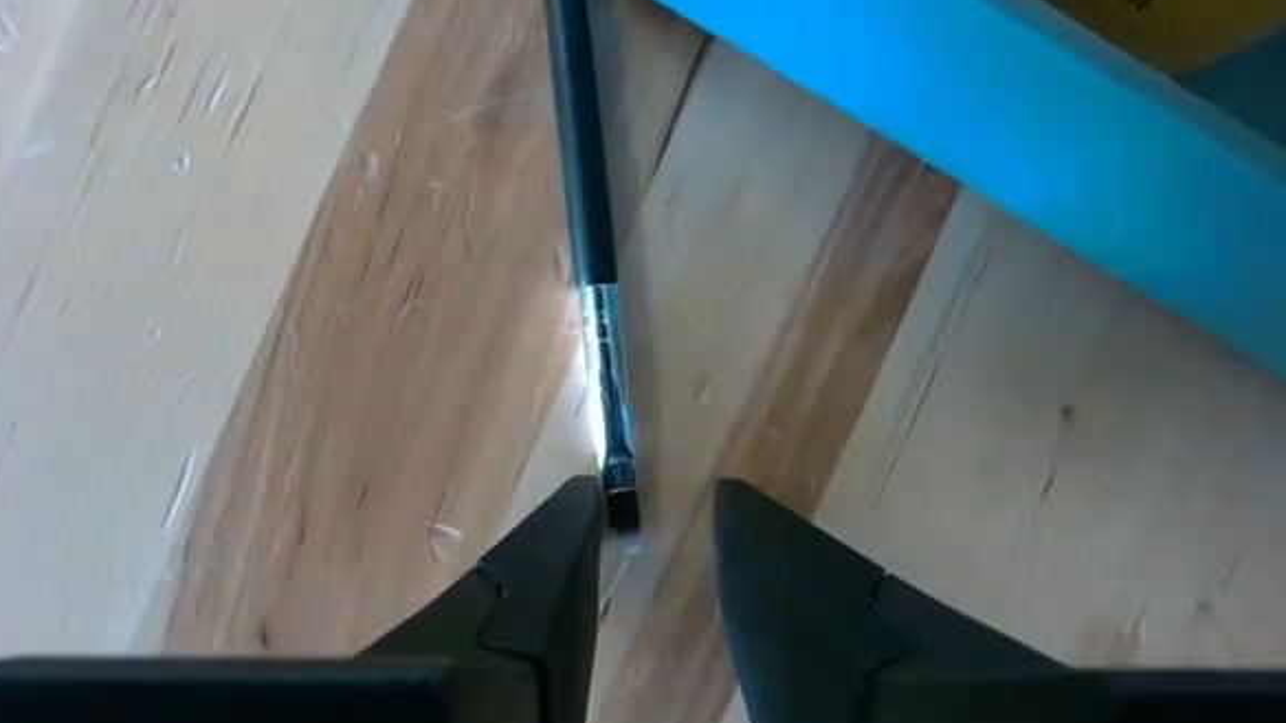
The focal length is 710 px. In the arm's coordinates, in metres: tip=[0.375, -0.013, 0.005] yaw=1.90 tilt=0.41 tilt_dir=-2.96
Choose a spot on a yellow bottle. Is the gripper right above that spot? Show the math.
Yellow bottle: pixel (1177, 34)
Where the gripper would land: (652, 507)
Offset right in the image ≈ 0.061 m
Offset up in the image ≈ 0.060 m
Image right, in the arm's axes = (cos(yaw), sin(yaw)) = (cos(1.90), sin(1.90)) = (-0.323, 0.946)
Image up, in the arm's axes = (-sin(yaw), cos(yaw)) = (-0.946, -0.323)
Move = offset right × image right + offset up × image up = 0.061 × (-0.323, 0.946) + 0.060 × (-0.946, -0.323) = (-0.076, 0.038) m
Target = tip + move = (0.375, -0.013) + (-0.076, 0.038) = (0.299, 0.025) m
Length of the move = √((-0.076)² + 0.038²) = 0.085 m
Lined up (within 0.02 m)? 0.085 ≥ 0.02, so no
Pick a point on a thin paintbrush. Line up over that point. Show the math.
Thin paintbrush: pixel (585, 128)
Where the gripper would land: (652, 507)
Offset right in the image ≈ -0.011 m
Offset up in the image ≈ 0.054 m
Image right, in the arm's axes = (cos(yaw), sin(yaw)) = (cos(1.90), sin(1.90)) = (-0.323, 0.946)
Image up, in the arm's axes = (-sin(yaw), cos(yaw)) = (-0.946, -0.323)
Move = offset right × image right + offset up × image up = -0.011 × (-0.323, 0.946) + 0.054 × (-0.946, -0.323) = (-0.048, -0.028) m
Target = tip + move = (0.375, -0.013) + (-0.048, -0.028) = (0.327, -0.041) m
Length of the move = √((-0.048)² + (-0.028)²) = 0.056 m
Already lined up (within 0.02 m)? 0.056 ≥ 0.02, so no
